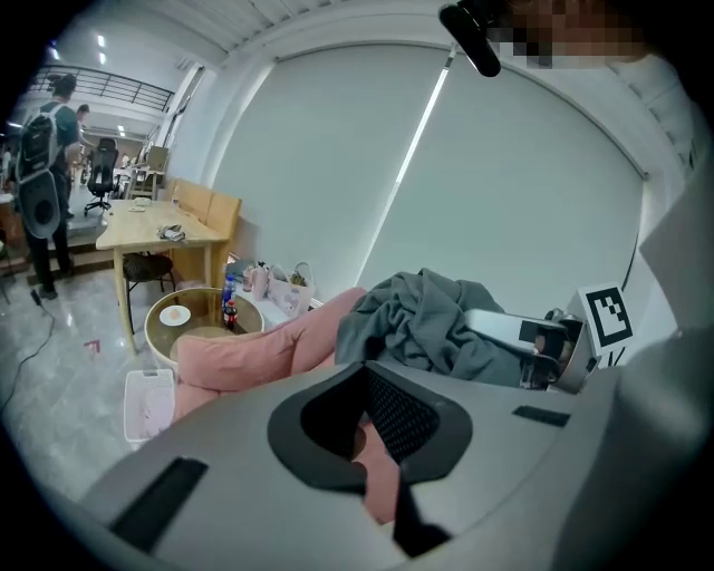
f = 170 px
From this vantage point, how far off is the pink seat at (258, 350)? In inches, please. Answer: 19.4 inches.
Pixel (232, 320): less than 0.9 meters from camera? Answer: Yes.
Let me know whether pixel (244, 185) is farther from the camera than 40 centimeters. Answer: Yes.
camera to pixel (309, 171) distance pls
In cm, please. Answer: 90.1 centimeters.
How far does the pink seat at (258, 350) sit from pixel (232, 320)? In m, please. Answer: 0.278 meters.
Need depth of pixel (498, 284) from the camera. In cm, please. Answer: 68.7 centimeters.
